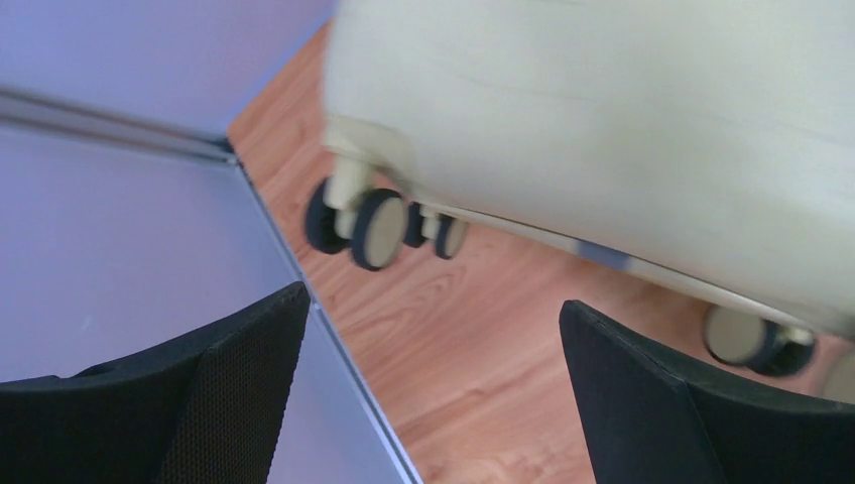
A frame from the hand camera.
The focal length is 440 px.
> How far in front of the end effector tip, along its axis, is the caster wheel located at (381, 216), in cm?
9.8
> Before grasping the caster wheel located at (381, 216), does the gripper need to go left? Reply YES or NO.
YES
